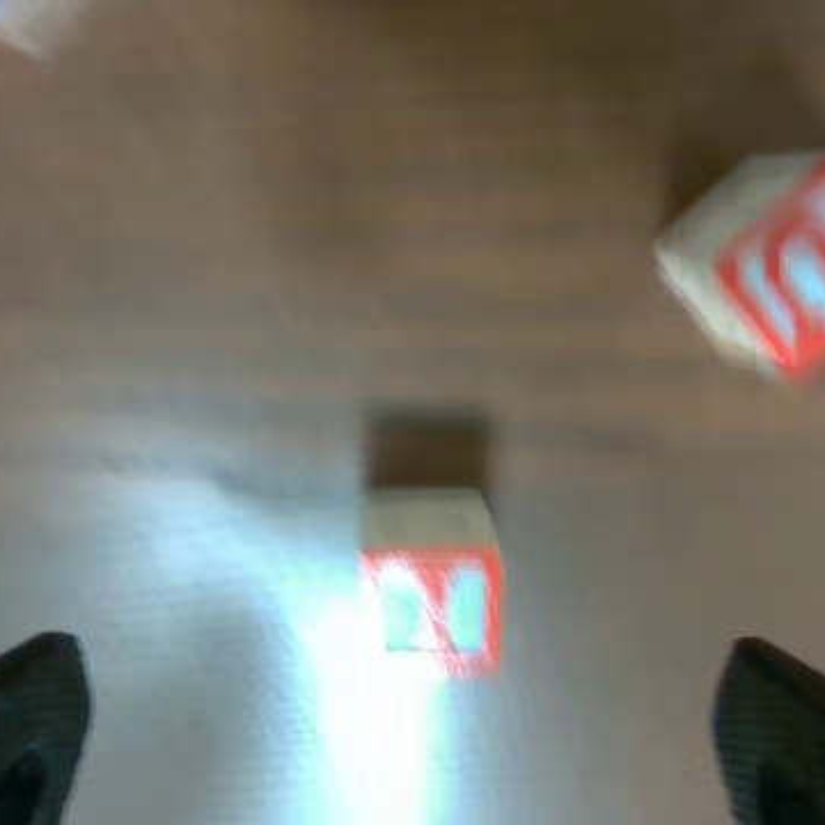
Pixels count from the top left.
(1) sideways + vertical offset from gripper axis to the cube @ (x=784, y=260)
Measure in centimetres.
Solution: right 7.4 centimeters and up 3.7 centimeters
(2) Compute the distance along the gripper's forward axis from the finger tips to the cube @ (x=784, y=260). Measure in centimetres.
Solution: 6.8 centimeters
